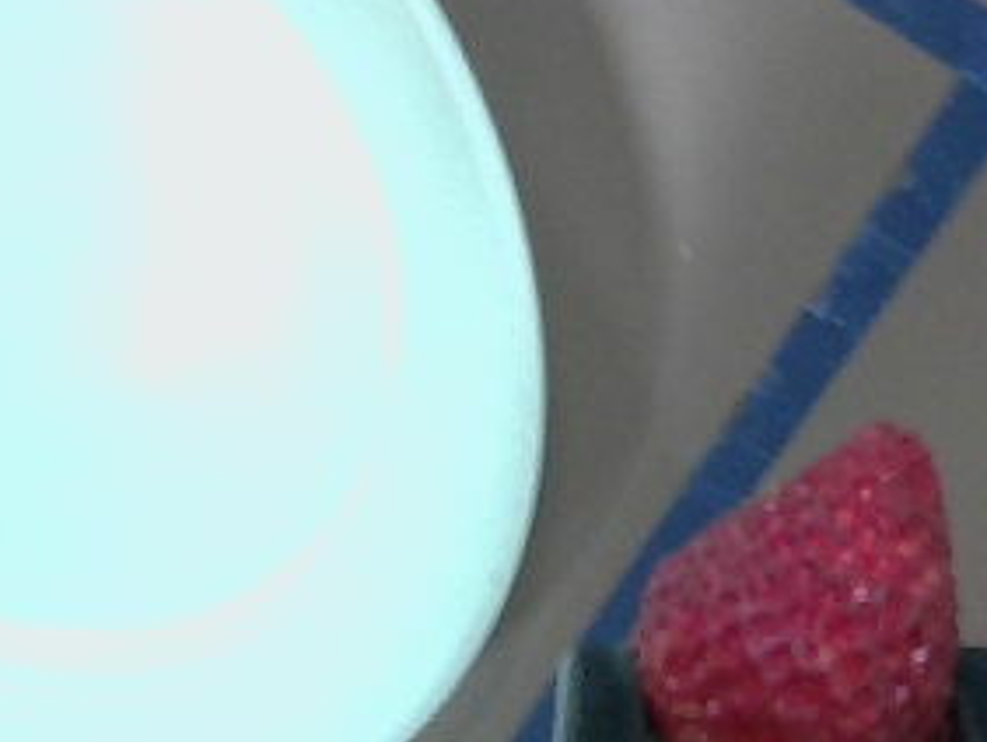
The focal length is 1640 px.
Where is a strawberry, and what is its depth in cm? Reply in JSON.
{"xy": [796, 631], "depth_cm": 13.6}
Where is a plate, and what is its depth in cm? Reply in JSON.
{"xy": [40, 330], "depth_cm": 26.0}
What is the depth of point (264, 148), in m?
0.24
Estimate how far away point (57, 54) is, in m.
0.24
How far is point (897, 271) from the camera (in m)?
0.24
